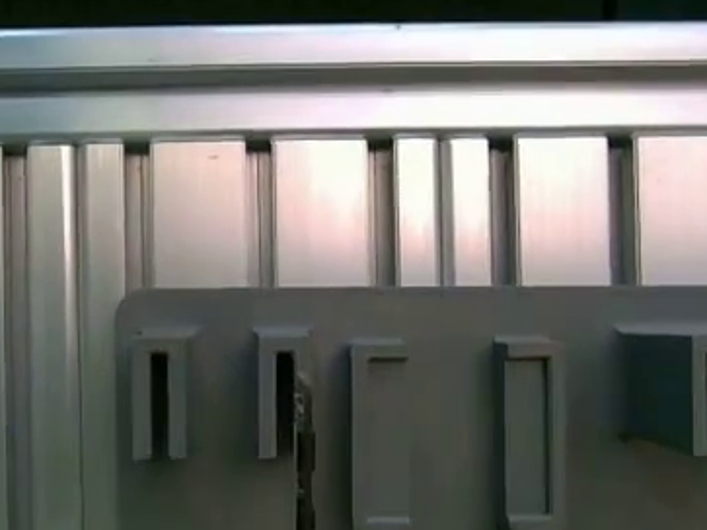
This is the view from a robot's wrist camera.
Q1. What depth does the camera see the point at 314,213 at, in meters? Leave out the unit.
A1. 0.252

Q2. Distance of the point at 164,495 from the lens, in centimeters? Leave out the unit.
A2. 23.4

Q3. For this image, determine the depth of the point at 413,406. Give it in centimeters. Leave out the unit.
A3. 24.6

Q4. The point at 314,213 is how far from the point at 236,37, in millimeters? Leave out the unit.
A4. 62

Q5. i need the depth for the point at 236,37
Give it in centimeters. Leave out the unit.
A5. 25.2

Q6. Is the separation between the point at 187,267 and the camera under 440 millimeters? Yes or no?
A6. Yes

